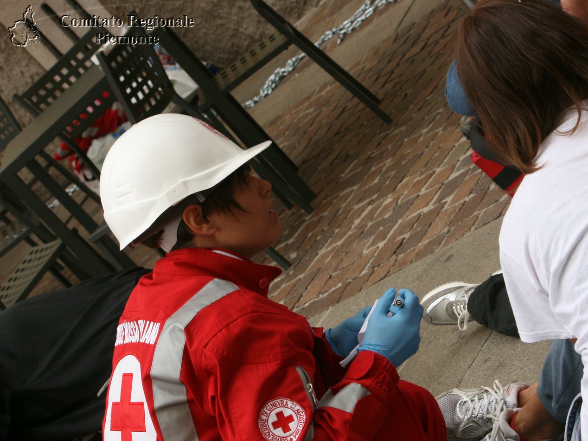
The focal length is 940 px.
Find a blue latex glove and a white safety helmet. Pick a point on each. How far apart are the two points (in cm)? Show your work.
Blue latex glove: at (394, 328), depth ≈ 176.4 cm
White safety helmet: at (162, 173), depth ≈ 168.9 cm
Offset in the image plane ≈ 50.8 cm
Depth offset = 176.4 - 168.9 = 7.5 cm
Distance = √(offset in the image plane² + depth offset²) = √(50.8² + 7.5²) = 51.4 cm
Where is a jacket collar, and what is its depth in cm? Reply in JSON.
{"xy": [220, 267], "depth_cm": 163.4}
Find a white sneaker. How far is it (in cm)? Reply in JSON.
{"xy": [476, 410], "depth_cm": 197.9}
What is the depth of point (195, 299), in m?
1.549
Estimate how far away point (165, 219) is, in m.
1.703
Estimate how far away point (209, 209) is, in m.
1.695
